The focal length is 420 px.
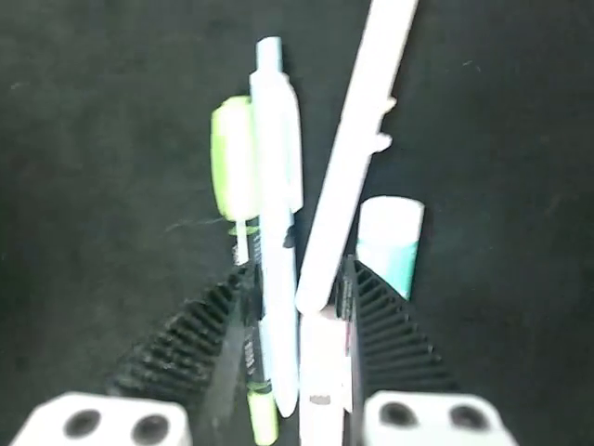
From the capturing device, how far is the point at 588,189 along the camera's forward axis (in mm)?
156

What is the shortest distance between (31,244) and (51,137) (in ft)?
0.15

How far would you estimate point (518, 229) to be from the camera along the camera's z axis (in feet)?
0.53

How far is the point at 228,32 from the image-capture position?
0.480 ft

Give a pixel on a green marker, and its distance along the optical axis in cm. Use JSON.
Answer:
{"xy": [231, 158], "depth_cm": 14.6}

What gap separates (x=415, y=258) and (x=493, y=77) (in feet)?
0.23

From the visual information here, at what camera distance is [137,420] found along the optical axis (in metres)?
0.07

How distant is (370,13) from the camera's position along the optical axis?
143 mm

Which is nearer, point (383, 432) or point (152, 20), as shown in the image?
point (383, 432)

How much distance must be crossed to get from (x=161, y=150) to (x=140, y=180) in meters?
0.01

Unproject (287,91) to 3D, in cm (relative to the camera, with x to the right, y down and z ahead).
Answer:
(-0.2, -4.4, 14.4)

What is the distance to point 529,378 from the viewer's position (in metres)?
0.18

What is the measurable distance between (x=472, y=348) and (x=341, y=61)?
0.416 feet

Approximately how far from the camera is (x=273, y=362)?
168mm

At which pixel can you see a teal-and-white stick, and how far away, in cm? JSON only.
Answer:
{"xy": [390, 243], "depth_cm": 15.0}

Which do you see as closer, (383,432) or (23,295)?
(383,432)

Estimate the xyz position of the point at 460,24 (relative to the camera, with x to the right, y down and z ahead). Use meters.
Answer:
(0.057, -0.065, 0.142)

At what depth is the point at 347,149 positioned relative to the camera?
148 millimetres
